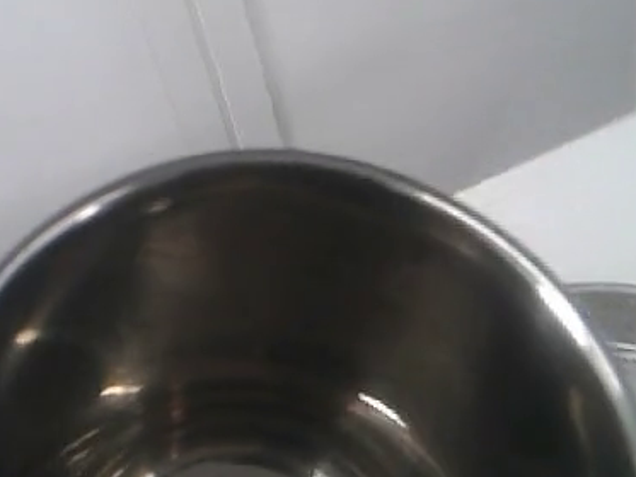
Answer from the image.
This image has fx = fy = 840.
- distant one of the surface at column 423, row 91, the surface at column 583, row 263: surface at column 423, row 91
- the surface at column 457, row 50 camera range (cm): 109.6
- camera range to the surface at column 524, row 147 (cm): 123.6
- the surface at column 507, row 72 z-depth (cm): 114.8
- the surface at column 478, row 40 distance from lens (cm): 110.1
- the surface at column 433, row 171 z-depth (cm): 118.8
- 3D dist the surface at column 478, row 40 to the surface at column 457, row 50 (cm): 3.0
